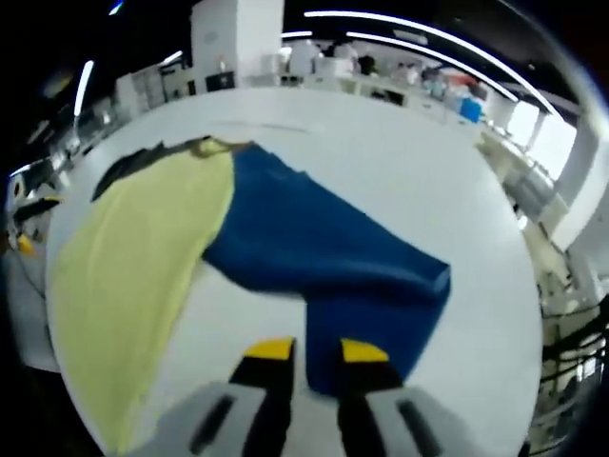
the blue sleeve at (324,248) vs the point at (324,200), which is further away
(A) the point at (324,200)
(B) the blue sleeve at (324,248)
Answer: (A)
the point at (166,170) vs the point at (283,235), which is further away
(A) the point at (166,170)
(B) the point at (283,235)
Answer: (A)
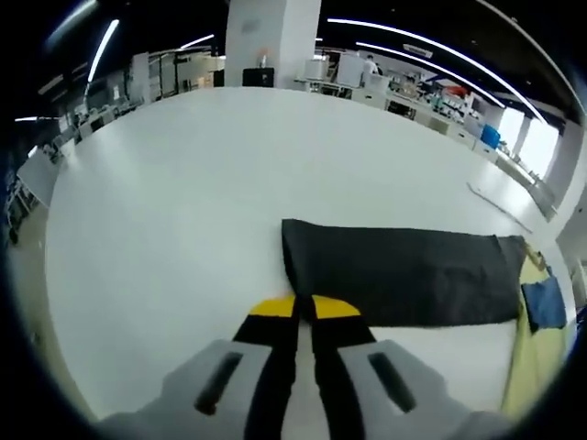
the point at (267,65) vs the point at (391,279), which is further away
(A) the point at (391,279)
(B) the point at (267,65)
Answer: (B)
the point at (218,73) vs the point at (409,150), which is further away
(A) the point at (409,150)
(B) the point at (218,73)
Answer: (B)
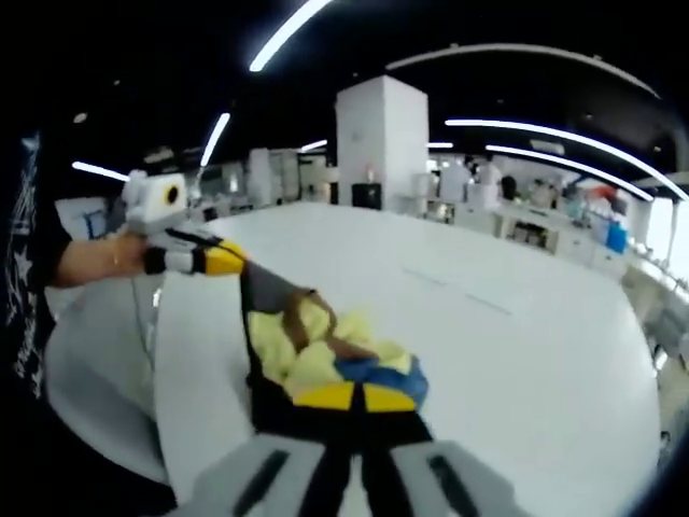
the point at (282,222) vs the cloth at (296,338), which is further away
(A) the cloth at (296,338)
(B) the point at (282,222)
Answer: (B)
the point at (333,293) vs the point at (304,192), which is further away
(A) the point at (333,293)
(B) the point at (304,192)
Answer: (B)
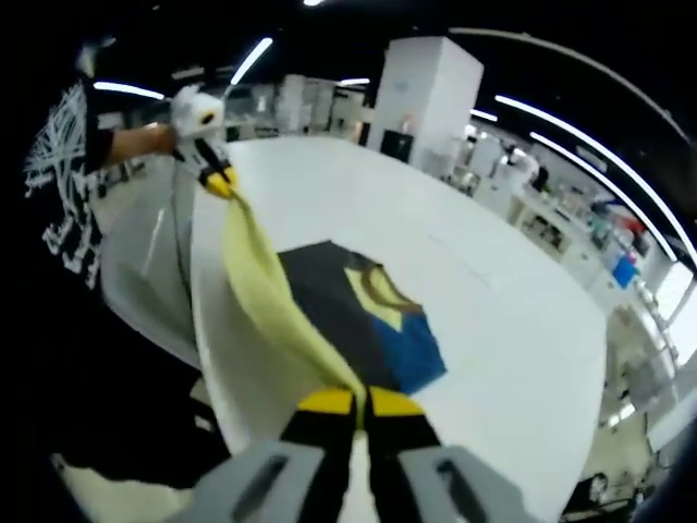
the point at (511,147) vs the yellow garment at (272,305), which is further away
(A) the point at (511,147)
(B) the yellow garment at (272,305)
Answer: (A)
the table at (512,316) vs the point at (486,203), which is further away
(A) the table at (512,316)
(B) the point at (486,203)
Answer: (B)
